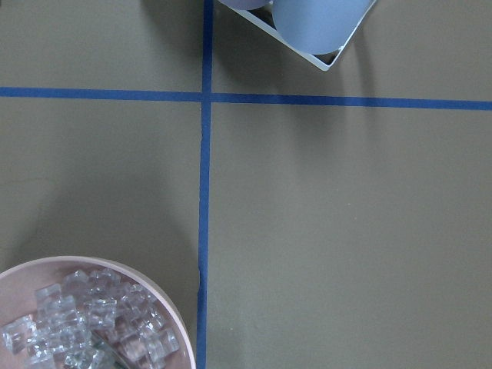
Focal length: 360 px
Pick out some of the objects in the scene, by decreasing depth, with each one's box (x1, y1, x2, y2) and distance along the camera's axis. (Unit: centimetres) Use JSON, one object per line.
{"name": "clear plastic cube", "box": [159, 328, 180, 356], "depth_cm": 34.6}
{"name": "clear plastic cube", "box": [145, 334, 169, 363], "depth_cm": 34.6}
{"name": "clear plastic cube", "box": [120, 332, 148, 362], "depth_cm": 34.5}
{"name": "clear plastic cube", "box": [132, 305, 167, 333], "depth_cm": 34.4}
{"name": "clear plastic cube", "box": [105, 315, 136, 344], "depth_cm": 34.1}
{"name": "clear plastic cube", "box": [121, 284, 151, 321], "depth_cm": 33.9}
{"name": "clear plastic cube", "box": [88, 268, 121, 296], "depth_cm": 33.8}
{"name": "clear plastic cube", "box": [62, 270, 90, 304], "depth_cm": 33.6}
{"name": "clear plastic cube", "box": [85, 298, 117, 330], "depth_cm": 33.5}
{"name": "clear plastic cube", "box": [35, 284, 62, 307], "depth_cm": 33.3}
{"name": "clear plastic cube", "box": [38, 295, 76, 322], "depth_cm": 33.1}
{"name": "clear plastic cube", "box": [59, 324, 91, 351], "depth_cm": 33.0}
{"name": "clear plastic cube", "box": [26, 331, 51, 357], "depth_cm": 32.6}
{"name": "clear plastic cube", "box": [2, 315, 36, 354], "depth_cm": 32.5}
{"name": "pink bowl", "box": [0, 256, 196, 369], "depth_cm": 30.3}
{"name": "light blue cup", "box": [273, 0, 372, 55], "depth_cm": 29.2}

